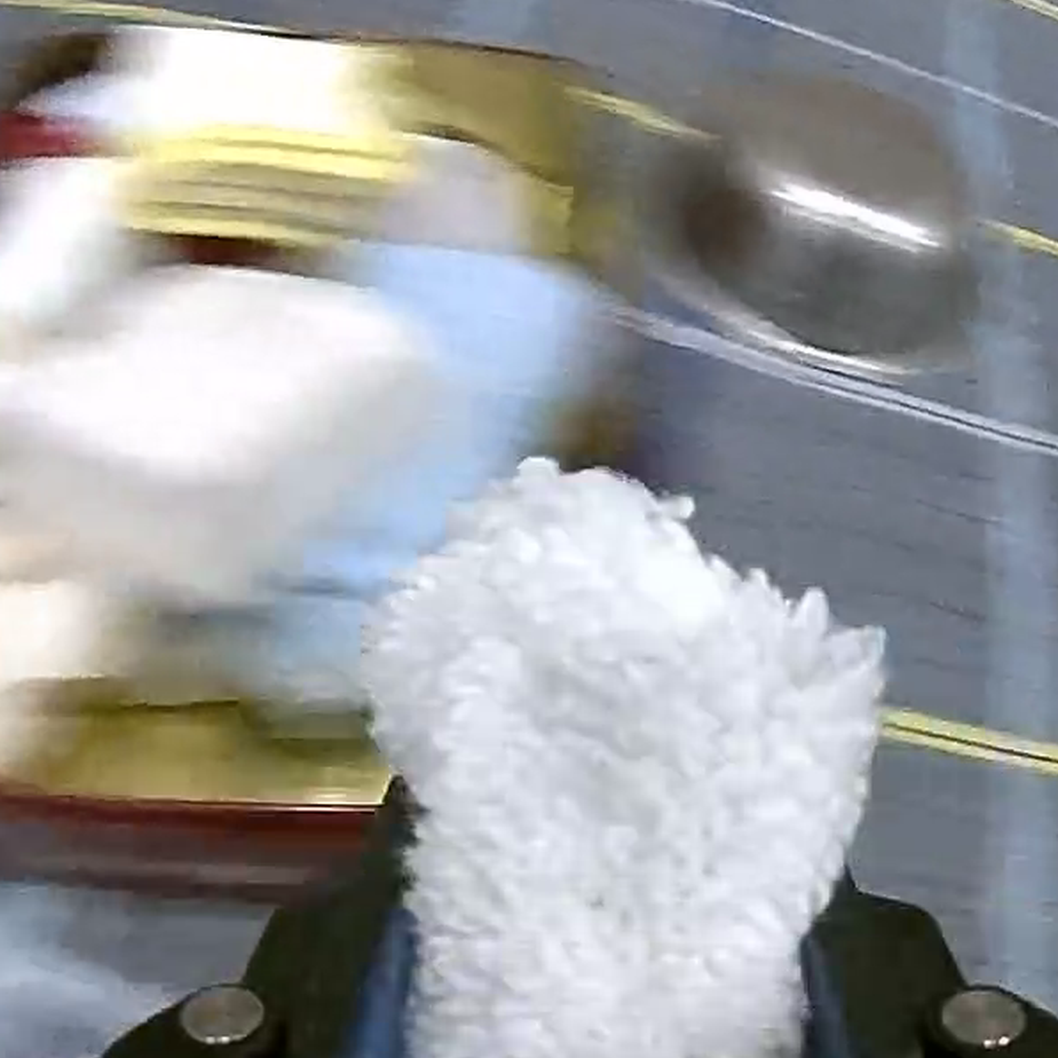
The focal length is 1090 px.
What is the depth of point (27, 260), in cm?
21.4
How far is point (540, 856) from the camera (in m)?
0.098
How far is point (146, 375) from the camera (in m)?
0.193
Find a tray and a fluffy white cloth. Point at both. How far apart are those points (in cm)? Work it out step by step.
Tray: pixel (157, 799), depth: about 16.2 cm
Fluffy white cloth: pixel (631, 735), depth: about 10.5 cm
Offset in the image plane: about 7.8 cm
Depth offset = 16.2 - 10.5 = 5.7 cm
Total distance = sqrt(offset in the image plane^2 + depth offset^2) = sqrt(7.8^2 + 5.7^2) = 9.7 cm
